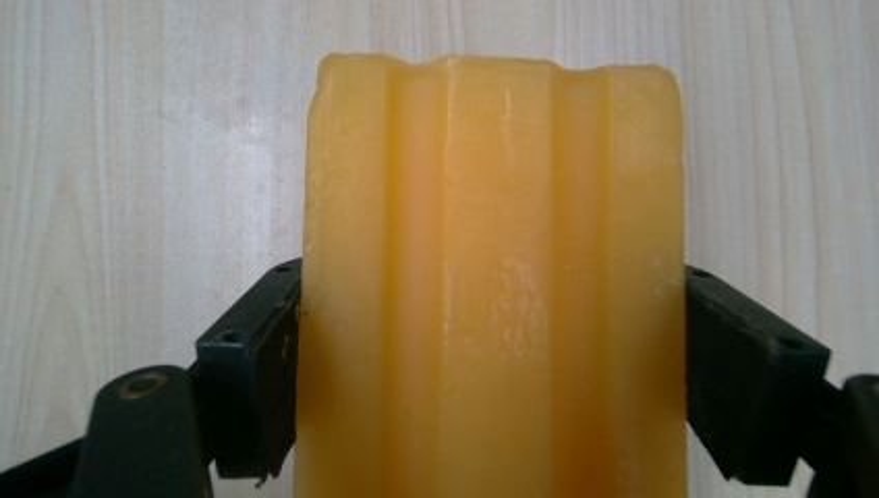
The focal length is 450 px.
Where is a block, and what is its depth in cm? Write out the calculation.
Location: (494, 208)
Edges: (303, 275), (683, 275)
Size in pixels = 683 - 303 = 380 px
True size ~ 6.6 cm
Distance = focal length * true size / size in pixels = 450 * 6.6 / 380 = 7.8 cm
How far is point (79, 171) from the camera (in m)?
0.174
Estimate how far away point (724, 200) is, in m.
0.187
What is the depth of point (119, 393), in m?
0.061
